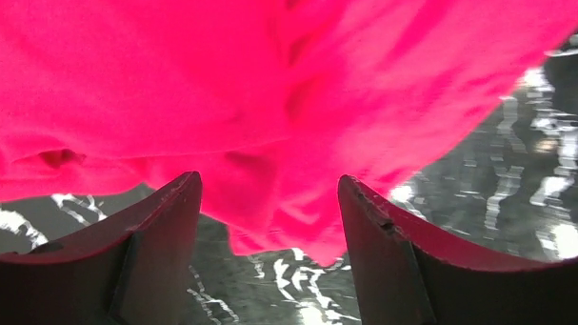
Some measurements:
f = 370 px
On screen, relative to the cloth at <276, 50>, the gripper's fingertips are lower.
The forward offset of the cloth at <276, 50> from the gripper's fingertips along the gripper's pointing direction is 8.1 centimeters.
